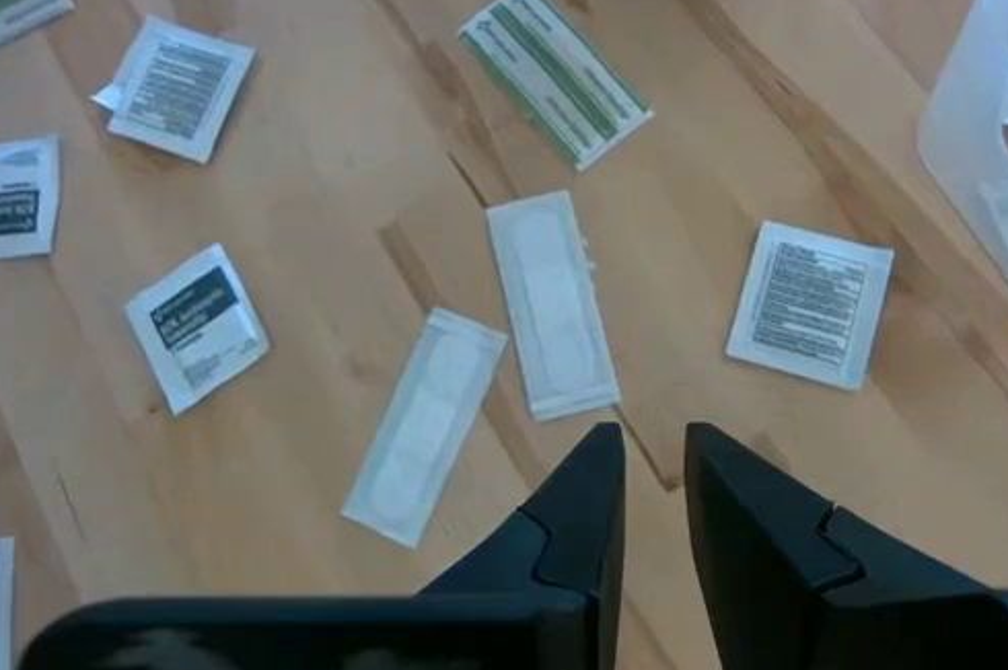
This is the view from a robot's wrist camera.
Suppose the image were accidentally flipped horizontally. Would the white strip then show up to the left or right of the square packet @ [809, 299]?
right
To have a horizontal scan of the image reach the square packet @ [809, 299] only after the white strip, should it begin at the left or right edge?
left
